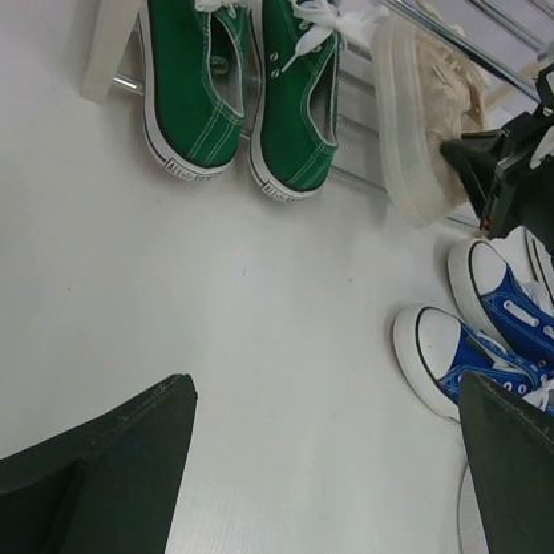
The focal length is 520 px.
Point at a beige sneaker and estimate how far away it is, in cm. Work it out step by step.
Position in the image: (431, 102)
Edge pixels: (379, 123), (485, 114)
Span in pixels = √((485 − 379)² + (123 − 114)²) = 106 px
Actual span ≈ 10.0 cm
Distance from the camera = focal length × actual span ÷ span in pixels = 520 × 10.0 ÷ 106 = 49.1 cm
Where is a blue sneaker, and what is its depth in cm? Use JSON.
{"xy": [502, 306], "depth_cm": 54.4}
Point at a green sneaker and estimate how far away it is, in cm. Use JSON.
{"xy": [191, 39], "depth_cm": 36.1}
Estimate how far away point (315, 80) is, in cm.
40.3
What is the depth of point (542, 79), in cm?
28.5
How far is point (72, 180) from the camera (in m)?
0.367
